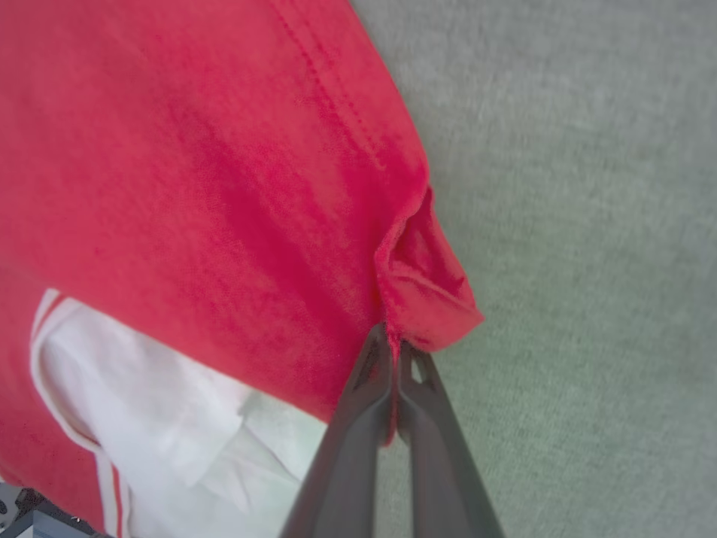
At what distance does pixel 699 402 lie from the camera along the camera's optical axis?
10.5 centimetres

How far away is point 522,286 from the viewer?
111 mm

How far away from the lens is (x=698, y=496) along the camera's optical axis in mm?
112

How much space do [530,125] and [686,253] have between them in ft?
0.195

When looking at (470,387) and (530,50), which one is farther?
(470,387)

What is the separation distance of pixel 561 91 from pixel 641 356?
83mm

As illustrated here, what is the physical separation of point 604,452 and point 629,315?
0.047 m

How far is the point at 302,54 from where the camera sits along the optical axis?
0.326ft

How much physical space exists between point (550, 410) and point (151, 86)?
0.155m

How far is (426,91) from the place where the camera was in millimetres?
105

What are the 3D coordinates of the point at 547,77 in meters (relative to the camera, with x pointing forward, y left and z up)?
(0.099, -0.052, 0.053)

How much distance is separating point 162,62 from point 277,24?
0.117ft

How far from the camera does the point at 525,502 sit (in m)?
0.125

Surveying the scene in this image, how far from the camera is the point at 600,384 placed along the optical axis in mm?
112

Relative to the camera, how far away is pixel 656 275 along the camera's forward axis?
10.3cm

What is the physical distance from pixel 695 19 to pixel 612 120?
0.033m

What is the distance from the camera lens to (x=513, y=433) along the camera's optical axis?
121 millimetres

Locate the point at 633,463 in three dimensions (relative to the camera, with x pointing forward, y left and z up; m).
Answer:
(0.114, -0.091, -0.064)

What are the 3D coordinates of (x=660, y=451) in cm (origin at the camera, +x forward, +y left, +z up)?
(11.1, -9.8, -5.9)
